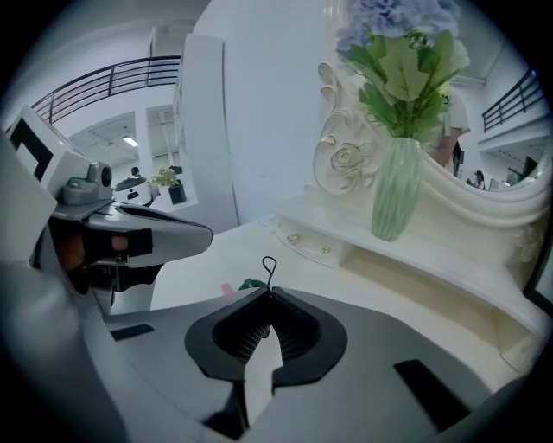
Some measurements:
[request] If I'm looking through this camera, how far away is pixel <206, 138> in inches?
[reply] 24.9 inches.
[request] Say the depth of pixel <160, 279>. Measure in inches.
[reply] 8.5 inches.
[request] If you stretched a string from pixel <160, 279> straight to pixel <301, 189>, how long would it be in inches?
[reply] 17.9 inches.
[request] How far is pixel <183, 226> from me, looking through this camera in inches?
[reply] 3.9 inches.
[request] what is distance of pixel <301, 189> to the camera
Measure in inches.
[reply] 16.4 inches.
[request] Find the distance between pixel <153, 221> and the camera. Measure in inches.
[reply] 3.1 inches.
